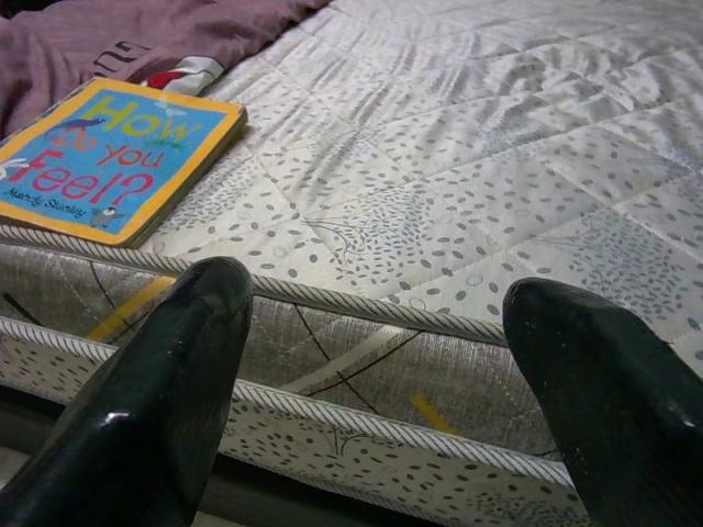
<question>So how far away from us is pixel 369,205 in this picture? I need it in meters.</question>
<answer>0.330m</answer>
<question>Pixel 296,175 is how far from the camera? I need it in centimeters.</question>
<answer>36.3cm</answer>
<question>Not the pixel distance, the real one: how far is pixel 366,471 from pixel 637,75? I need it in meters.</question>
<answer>0.513m</answer>
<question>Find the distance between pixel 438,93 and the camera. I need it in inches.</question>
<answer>18.6in</answer>
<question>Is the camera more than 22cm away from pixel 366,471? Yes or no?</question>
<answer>yes</answer>
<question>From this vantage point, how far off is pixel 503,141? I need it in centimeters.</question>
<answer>39.7cm</answer>
